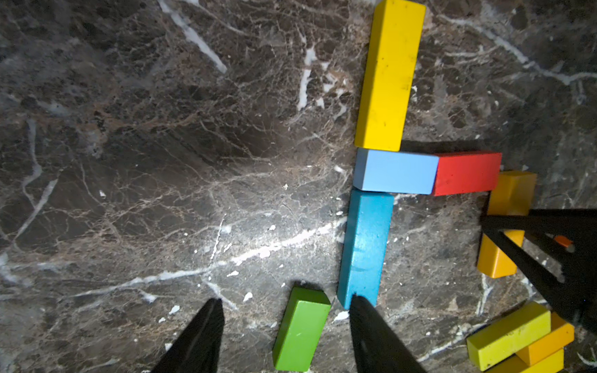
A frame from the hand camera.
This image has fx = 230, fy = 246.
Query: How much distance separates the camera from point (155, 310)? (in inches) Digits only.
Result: 6.5
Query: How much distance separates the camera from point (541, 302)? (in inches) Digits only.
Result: 10.9
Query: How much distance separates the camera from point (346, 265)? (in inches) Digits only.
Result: 7.4
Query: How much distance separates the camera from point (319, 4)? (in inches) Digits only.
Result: 5.7
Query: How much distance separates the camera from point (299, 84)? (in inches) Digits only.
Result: 6.1
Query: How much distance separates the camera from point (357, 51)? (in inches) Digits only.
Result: 6.3
